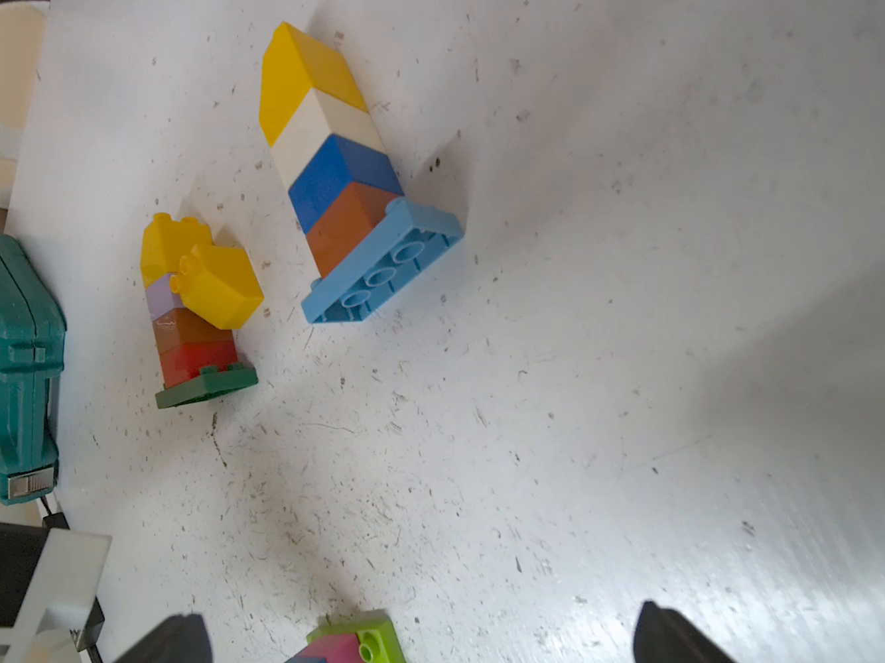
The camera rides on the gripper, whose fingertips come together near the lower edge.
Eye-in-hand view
Prompt: How distant is the pink brick @ (334, 648) from the gripper fingertips?
Response: 13.9cm.

Prompt: Would moving the gripper 6cm in its pointing direction leave it still before the yellow brick @ (303, 64)?
Response: Yes.

Prompt: Is the yellow brick @ (303, 64) left or right of the gripper, and by how much?
Response: Left: 4.3cm.

